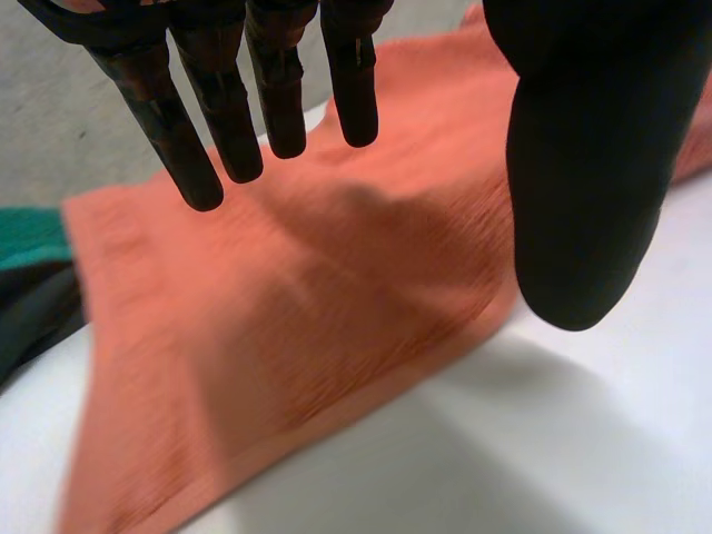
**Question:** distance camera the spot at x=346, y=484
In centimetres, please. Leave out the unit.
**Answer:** 11.7

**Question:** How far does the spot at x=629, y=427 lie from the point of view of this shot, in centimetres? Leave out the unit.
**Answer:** 10.8

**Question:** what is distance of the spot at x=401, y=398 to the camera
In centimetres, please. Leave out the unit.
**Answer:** 13.5

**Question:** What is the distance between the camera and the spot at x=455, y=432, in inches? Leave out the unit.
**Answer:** 4.7

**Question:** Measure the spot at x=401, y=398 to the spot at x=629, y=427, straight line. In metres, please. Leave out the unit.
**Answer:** 0.060

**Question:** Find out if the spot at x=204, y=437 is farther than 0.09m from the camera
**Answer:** yes

